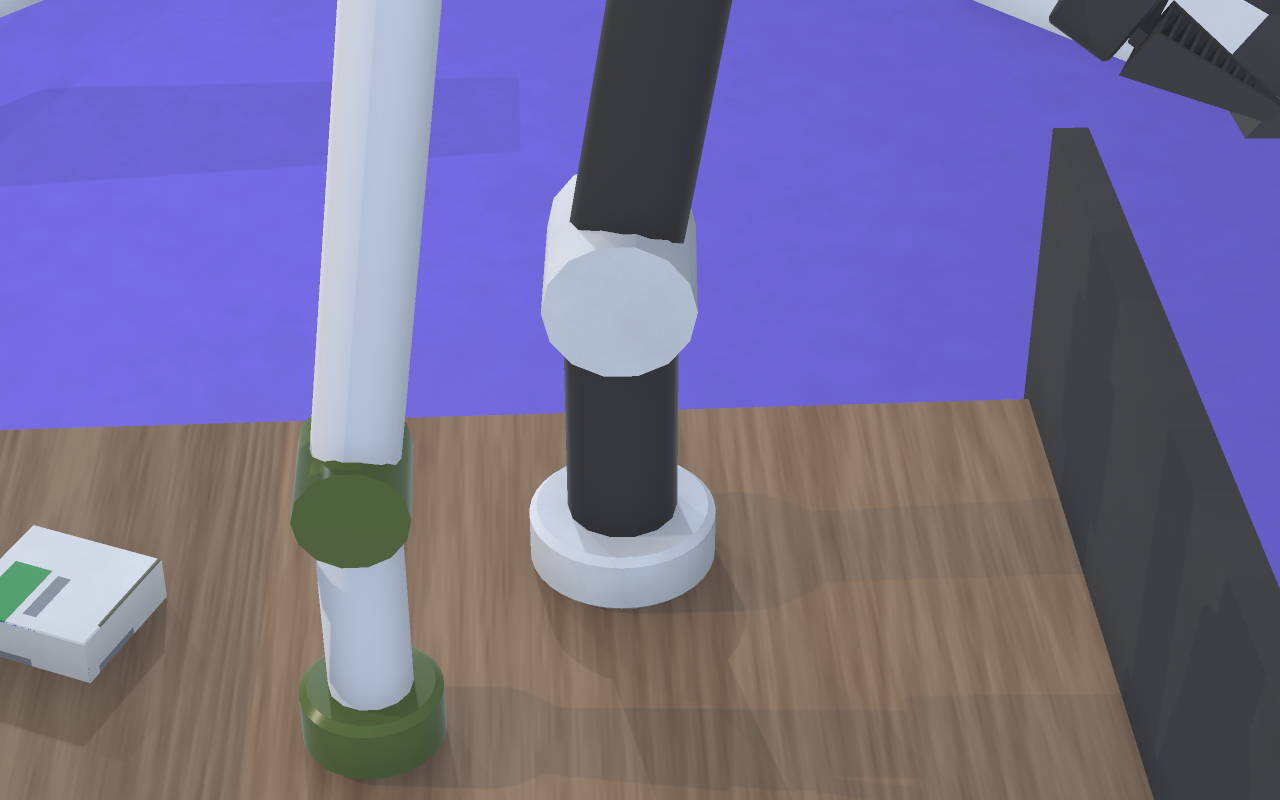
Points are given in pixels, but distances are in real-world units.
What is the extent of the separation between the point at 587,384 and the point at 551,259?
0.244ft

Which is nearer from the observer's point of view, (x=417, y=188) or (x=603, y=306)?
(x=417, y=188)

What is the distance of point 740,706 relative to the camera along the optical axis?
1.220 metres

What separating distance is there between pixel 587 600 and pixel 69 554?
27.5 centimetres

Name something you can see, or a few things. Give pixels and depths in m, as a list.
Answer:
- box (73, 601): 1.248 m

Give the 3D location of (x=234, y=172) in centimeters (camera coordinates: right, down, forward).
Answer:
(-52.1, -29.2, 311.1)

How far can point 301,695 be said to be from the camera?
118.0 centimetres

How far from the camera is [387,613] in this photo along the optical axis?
113.8cm

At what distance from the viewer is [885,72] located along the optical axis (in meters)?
3.333

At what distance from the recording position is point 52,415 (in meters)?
2.671

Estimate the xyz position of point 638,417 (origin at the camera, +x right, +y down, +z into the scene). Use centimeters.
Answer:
(-0.1, 0.9, 123.4)

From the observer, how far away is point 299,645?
126.0cm

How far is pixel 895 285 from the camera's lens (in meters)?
2.885

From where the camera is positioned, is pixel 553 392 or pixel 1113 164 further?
pixel 1113 164

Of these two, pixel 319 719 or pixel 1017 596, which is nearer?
pixel 319 719

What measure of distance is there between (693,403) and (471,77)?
2.727ft

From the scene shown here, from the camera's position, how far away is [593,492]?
1265 millimetres

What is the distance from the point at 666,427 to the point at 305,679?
0.225m
